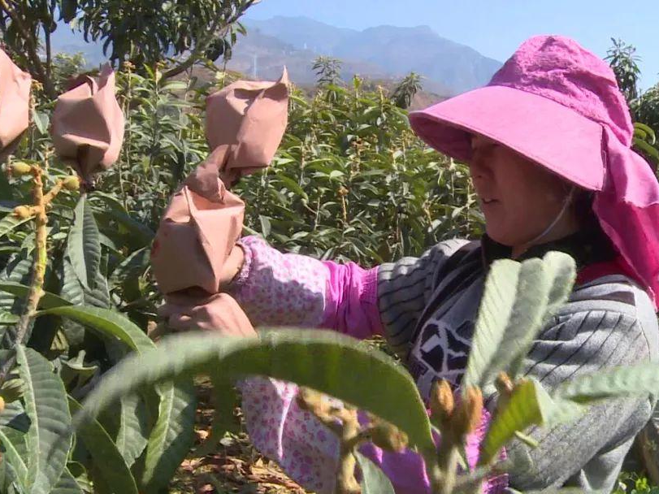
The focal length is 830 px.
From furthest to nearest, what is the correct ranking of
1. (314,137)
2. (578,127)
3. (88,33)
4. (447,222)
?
(88,33)
(314,137)
(447,222)
(578,127)

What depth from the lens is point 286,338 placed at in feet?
1.10

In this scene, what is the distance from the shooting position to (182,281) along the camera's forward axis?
1.18 metres

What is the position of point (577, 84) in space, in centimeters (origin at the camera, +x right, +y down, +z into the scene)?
(45, -29, 150)

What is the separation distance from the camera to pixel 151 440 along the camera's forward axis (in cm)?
110

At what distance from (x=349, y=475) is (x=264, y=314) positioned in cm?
111

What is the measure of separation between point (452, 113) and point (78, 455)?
2.84 ft

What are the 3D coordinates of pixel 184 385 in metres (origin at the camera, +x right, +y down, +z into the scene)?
(-0.20, 0.19, 1.13)

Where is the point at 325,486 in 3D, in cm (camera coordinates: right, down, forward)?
(-1, 33, 114)

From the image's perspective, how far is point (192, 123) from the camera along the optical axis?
2.73 metres

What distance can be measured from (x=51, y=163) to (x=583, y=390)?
7.00 ft

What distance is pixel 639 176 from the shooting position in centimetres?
143

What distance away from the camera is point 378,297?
1.70 meters

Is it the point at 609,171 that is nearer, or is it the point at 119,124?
the point at 119,124

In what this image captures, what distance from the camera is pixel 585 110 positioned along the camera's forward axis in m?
1.48

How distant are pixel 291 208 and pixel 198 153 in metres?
0.38

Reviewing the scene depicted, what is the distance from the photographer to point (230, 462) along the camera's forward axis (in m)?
3.13

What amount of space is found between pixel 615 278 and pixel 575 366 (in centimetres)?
26

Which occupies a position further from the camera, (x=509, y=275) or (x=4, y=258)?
(x=4, y=258)

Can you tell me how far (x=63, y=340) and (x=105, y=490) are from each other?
269 millimetres

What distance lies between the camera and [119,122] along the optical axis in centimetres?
118

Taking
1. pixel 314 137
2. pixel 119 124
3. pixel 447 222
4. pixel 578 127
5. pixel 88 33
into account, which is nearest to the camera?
pixel 119 124

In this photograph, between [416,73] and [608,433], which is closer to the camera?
[608,433]
